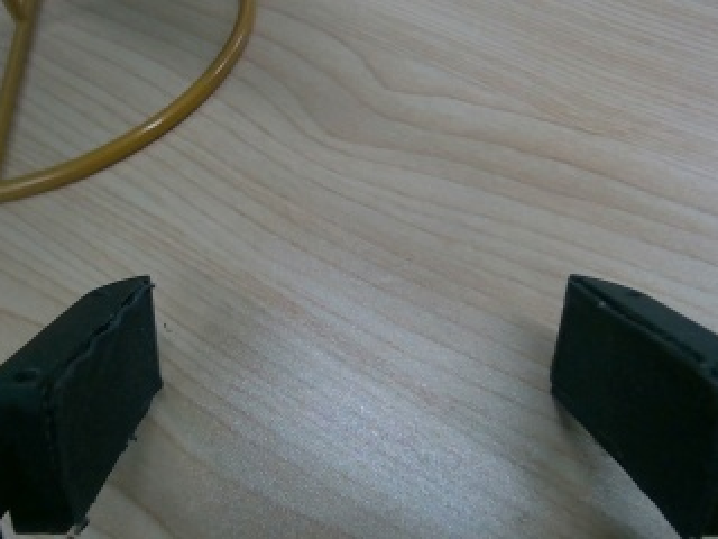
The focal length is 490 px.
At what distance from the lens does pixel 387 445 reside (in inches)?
3.78

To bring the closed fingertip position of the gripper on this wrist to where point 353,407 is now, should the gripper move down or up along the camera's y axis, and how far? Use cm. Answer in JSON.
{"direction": "down", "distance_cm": 2.2}

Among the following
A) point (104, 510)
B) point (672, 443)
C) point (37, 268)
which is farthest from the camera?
point (37, 268)

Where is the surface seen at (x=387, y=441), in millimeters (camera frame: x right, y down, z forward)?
(5, 34, 96)

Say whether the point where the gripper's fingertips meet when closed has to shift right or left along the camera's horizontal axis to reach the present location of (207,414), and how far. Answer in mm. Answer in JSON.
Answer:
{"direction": "left", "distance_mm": 29}

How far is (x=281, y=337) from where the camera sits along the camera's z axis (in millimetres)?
106

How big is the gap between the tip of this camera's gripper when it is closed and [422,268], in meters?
0.018

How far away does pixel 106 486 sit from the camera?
0.090 m

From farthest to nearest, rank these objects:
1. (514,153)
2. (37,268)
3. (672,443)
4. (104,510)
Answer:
(514,153)
(37,268)
(104,510)
(672,443)

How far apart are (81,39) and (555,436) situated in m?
0.181

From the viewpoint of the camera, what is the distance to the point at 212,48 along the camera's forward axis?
0.505 feet

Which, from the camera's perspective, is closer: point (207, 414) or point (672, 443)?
point (672, 443)

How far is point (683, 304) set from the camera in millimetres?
113

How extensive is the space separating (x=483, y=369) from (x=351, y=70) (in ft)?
0.319

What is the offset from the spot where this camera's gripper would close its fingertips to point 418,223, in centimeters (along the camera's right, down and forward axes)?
(1.6, -1.8, 0.9)

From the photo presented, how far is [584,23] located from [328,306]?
0.419ft

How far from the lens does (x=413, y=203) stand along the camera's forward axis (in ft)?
0.410

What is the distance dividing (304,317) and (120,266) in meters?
0.047

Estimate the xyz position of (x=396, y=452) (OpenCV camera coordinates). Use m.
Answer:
(0.007, 0.035, 0.095)

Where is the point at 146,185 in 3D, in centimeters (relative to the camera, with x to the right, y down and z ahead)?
(-5.7, -2.3, 12.6)

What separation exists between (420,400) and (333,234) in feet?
0.145

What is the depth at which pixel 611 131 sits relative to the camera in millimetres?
139

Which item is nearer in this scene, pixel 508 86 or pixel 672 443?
pixel 672 443

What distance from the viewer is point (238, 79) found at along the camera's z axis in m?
0.147

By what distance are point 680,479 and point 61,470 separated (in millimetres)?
78

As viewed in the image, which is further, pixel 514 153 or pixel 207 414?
pixel 514 153

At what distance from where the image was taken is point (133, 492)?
0.294 feet
